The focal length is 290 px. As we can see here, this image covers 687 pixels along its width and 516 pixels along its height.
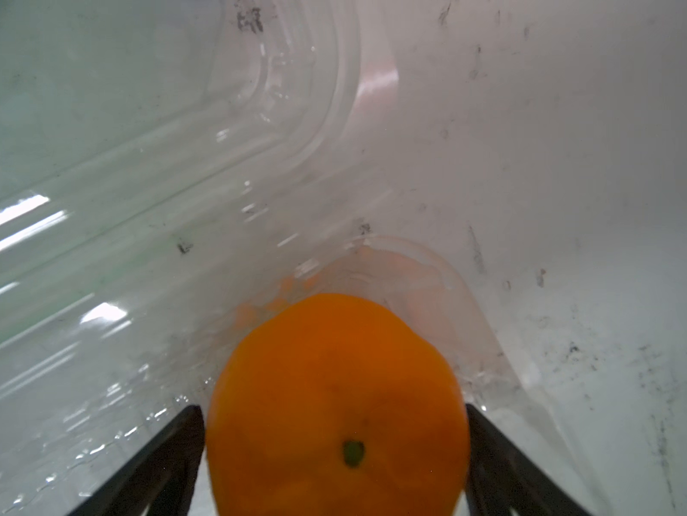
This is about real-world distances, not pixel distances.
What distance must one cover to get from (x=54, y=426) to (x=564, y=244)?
0.754 ft

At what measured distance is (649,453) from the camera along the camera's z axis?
0.141 metres

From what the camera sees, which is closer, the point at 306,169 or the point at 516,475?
the point at 516,475

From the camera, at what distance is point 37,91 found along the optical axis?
0.373ft

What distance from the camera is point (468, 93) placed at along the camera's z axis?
14.4 cm

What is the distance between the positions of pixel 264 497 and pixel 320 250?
82mm

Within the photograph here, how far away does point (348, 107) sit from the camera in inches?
5.29

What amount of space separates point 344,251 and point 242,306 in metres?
0.049

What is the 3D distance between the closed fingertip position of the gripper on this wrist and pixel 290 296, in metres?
0.047

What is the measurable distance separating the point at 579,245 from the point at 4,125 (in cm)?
26.0

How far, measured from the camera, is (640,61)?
16.1 centimetres

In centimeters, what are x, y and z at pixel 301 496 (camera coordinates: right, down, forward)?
(-1.0, 5.1, 6.6)

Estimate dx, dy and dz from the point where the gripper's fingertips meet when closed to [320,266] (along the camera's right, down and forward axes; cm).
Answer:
(-0.6, -4.6, 3.0)

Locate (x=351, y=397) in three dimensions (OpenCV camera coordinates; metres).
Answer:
(0.002, 0.032, 0.071)

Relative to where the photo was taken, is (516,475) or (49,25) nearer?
(516,475)

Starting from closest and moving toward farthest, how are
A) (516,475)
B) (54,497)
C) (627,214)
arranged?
(516,475) → (54,497) → (627,214)

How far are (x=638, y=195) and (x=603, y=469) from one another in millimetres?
124

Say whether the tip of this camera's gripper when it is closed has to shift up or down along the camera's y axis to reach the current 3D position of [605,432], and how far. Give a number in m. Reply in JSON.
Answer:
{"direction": "down", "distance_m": 0.025}

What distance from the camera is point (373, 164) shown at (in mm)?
134

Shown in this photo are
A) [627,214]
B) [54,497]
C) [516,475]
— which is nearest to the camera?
[516,475]

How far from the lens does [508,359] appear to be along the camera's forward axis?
0.135 m

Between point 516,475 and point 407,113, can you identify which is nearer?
point 516,475

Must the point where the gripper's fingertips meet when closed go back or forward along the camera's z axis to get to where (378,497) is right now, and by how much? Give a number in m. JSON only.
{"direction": "back", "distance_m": 0.028}

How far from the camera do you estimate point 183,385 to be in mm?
113

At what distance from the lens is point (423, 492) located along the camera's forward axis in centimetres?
7.0

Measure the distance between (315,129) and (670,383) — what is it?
0.203m

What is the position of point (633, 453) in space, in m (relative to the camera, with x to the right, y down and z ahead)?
(0.132, 0.084, 0.140)
